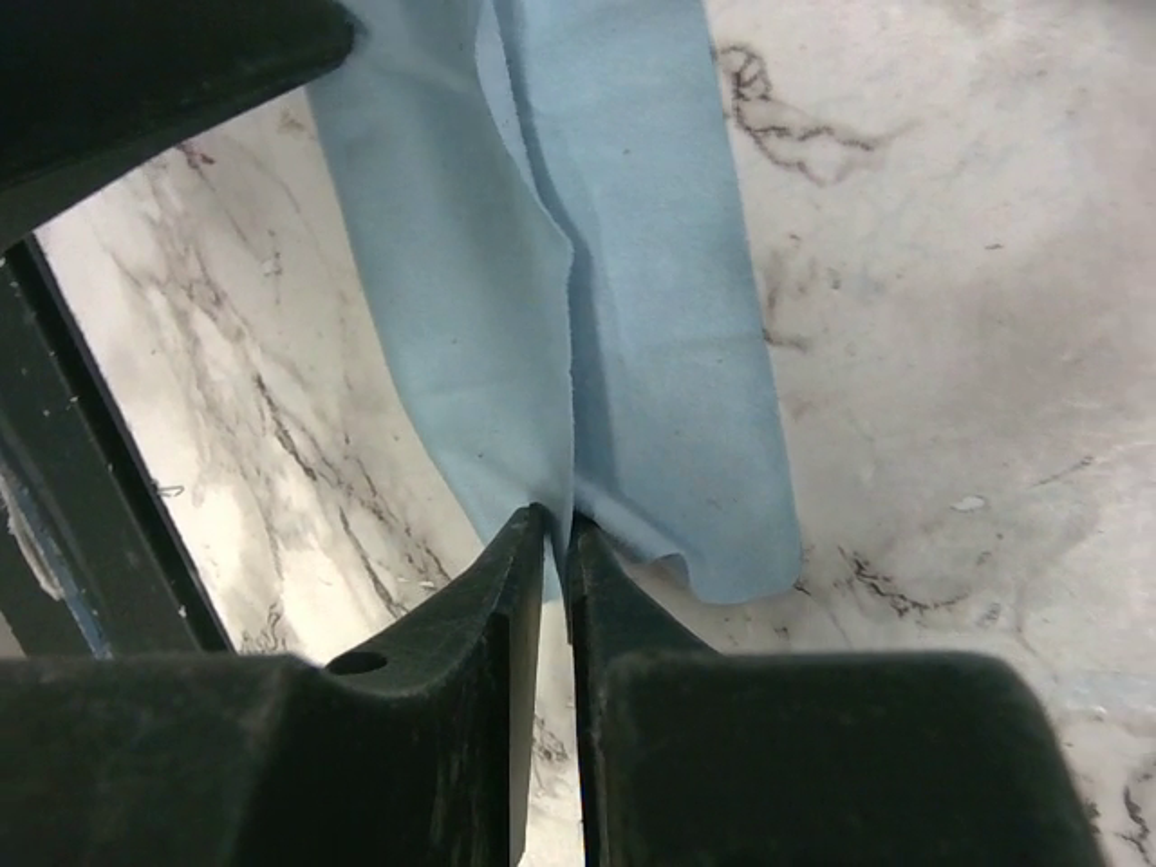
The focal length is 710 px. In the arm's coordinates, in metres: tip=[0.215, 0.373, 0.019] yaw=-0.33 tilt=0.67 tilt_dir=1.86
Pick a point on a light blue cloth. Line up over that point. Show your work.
Light blue cloth: pixel (528, 152)
Going straight down, the gripper lands at: (562, 525)
Gap right in the picture ≈ -0.003 m
Gap up in the picture ≈ 0.075 m
Picture right, in the arm's axes = (cos(yaw), sin(yaw)) = (cos(-0.33), sin(-0.33)) = (0.946, -0.324)
Picture up, in the arm's axes = (-sin(yaw), cos(yaw)) = (0.324, 0.946)
Move = gap right × picture right + gap up × picture up = -0.003 × (0.946, -0.324) + 0.075 × (0.324, 0.946) = (0.021, 0.072) m
Target = tip + move = (0.215, 0.373) + (0.021, 0.072) = (0.236, 0.445) m
Length of the move = √(0.021² + 0.072²) = 0.075 m
Lined up before moving (within 0.02 m)? 0.075 ≥ 0.02, so no
